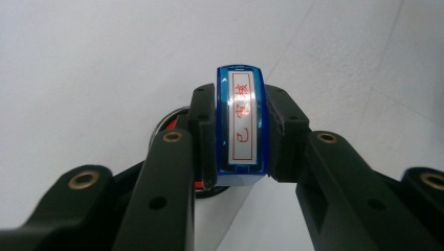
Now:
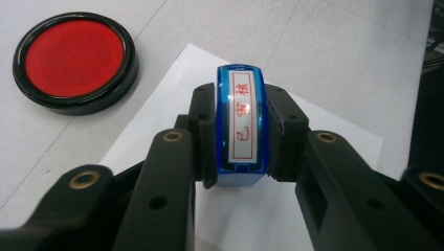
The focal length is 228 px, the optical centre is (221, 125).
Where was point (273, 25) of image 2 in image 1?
[350, 120]
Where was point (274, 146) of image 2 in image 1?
on the gripper
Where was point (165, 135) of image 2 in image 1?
on the gripper
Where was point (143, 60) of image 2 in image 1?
hidden
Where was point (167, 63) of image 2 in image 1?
hidden
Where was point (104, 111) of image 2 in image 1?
[216, 196]
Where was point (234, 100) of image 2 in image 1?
moved
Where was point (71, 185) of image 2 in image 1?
on the gripper
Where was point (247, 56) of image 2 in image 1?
hidden
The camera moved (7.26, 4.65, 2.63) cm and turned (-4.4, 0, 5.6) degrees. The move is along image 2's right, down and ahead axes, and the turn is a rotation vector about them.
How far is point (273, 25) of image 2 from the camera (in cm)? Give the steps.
Same point in image 1: (350, 120)
Lens distortion: small
Corrected for the turn = (350, 120) rotated by (4.4, 0, -5.6) degrees = (349, 90)
Shift in x = 349 − 273 = 76 px
Pixels from centre = 349 − 221 = 128 px
Depth = (focal length × move right − pixels from centre × move ahead) / shift = (228 × 7.26 − 128 × 2.63) / 76 = (1655.28 − 336.64) / 76 = 1318.64 / 76 = 17.4 cm
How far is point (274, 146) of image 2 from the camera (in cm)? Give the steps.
Same point in image 1: it moves with the camera, so can't triangulate
Depth by eye ≈ 8.7 cm
